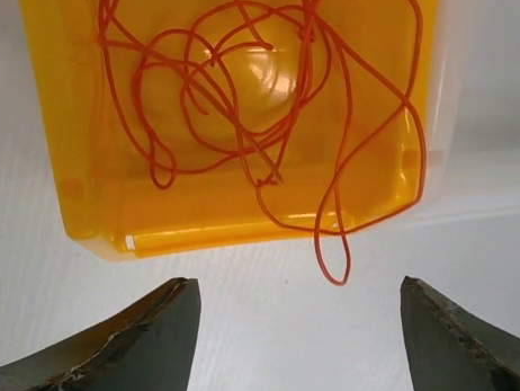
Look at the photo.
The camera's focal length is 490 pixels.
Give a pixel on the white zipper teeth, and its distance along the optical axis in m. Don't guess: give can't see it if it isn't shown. can't see it
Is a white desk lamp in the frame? no
What is the Euclidean distance from the gripper fingertips to the orange tray at (x=62, y=122)? Use a full sentence. Don't guess: give can't see it if it isn't shown. The gap from the gripper tips to the orange tray at (x=62, y=122) is around 0.085 m.
